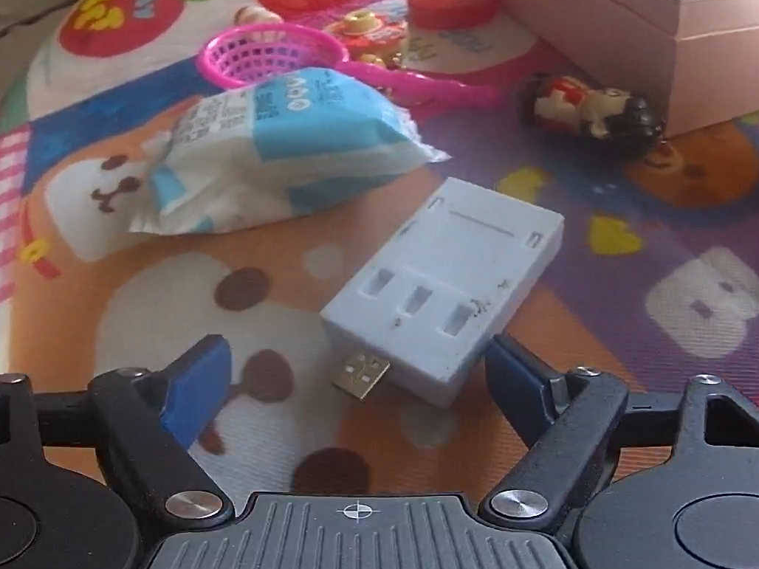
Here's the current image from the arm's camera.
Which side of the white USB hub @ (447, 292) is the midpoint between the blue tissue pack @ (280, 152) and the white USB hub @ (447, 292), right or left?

Left

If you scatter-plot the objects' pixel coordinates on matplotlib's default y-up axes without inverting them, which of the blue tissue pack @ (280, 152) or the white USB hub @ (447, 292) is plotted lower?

The blue tissue pack

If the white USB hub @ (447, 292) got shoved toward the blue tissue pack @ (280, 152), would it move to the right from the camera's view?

No

